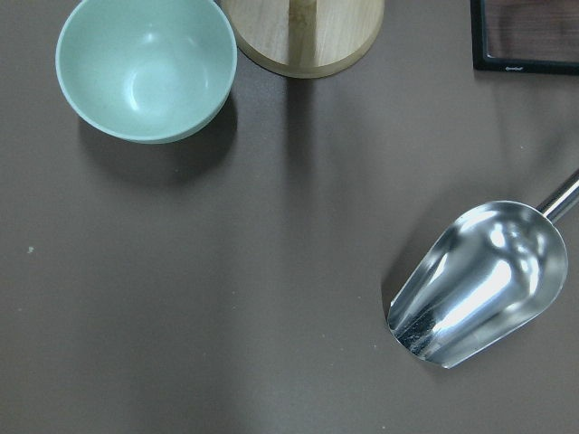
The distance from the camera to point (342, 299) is 35.3 centimetres.
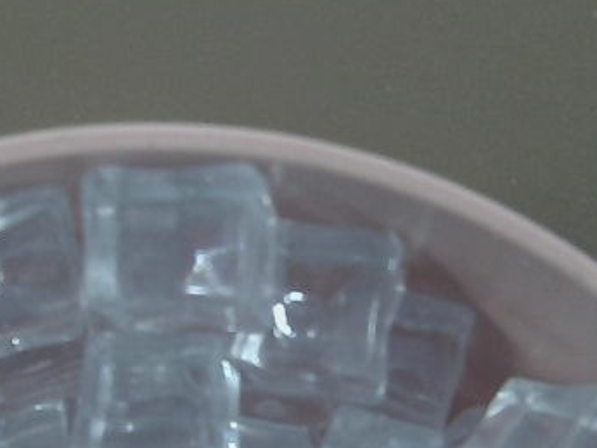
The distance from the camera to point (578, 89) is 21.1 centimetres.
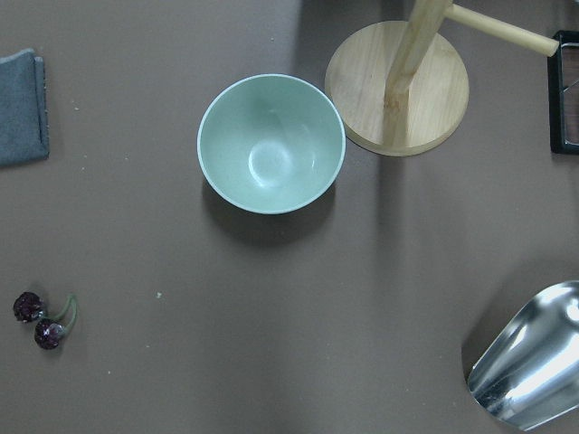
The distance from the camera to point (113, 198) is 42.8 centimetres.
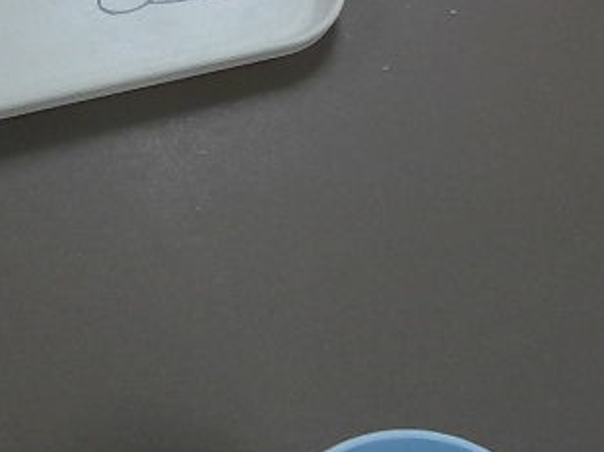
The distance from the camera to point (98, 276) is 28.2 centimetres.
